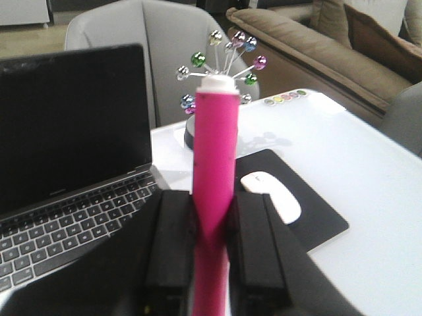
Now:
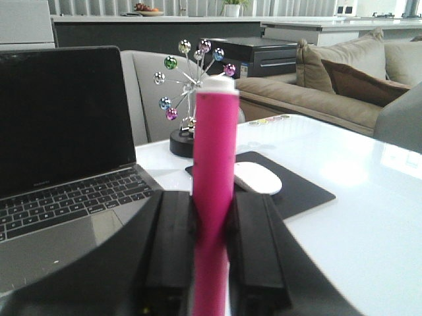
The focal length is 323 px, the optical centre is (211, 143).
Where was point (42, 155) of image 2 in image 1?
[57, 167]
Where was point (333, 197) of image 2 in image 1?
[347, 225]
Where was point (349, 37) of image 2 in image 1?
out of view
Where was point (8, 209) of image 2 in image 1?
[28, 231]
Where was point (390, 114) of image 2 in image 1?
[405, 101]
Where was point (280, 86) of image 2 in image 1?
[293, 28]
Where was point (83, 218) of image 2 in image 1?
hidden
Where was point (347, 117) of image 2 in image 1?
[358, 80]
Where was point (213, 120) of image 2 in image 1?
moved
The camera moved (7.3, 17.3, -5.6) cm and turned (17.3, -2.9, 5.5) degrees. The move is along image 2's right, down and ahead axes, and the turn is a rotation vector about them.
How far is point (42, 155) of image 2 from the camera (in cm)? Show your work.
Match in image 1: (57, 167)
Lens distortion: small
Corrected for the turn = (57, 167) rotated by (-17.3, 2.9, -5.5) degrees = (74, 284)
Disparity in y = 284 - 155 = 129 px
Pixels from centre = 284 - 143 = 141 px
Depth = (focal length × move down - pixels from centre × move ahead) / disparity = (323 × 17.3 - 141 × (-5.6)) / 129 = (5587.9 - (-789.6)) / 129 = 6377.5 / 129 = 49.4 cm
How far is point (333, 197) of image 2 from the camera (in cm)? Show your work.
Match in image 1: (347, 225)
Lens distortion: small
Corrected for the turn = (347, 225) rotated by (-17.3, 2.9, -5.5) degrees = (400, 327)
Disparity in y = 327 - 197 = 130 px
Pixels from centre = 327 - 143 = 184 px
Depth = (focal length × move down - pixels from centre × move ahead) / disparity = (323 × 17.3 - 184 × (-5.6)) / 130 = (5587.9 - (-1030.4)) / 130 = 6618.3 / 130 = 50.9 cm
